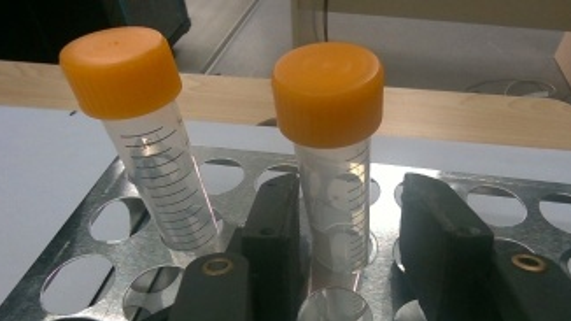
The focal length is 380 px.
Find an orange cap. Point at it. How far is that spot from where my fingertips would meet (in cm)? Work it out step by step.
Where the fingertips would meet: at (353, 232), depth ~ 11.2 cm
Orange cap: at (328, 74), depth ~ 6.8 cm
Forward = object depth - fingertip depth = 6.8 - 11.2 = -4.4 cm
Right of the fingertips ~ -0.8 cm
Down from the fingertips ~ -3.1 cm
Distance = sqrt(forward**2 + right**2 + down**2) = sqrt((-4.4)**2 + (-0.8)**2 + (-3.1)**2) = 5.4 cm
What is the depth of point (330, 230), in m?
0.084
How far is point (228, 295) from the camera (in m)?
0.063
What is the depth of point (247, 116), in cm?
31.7
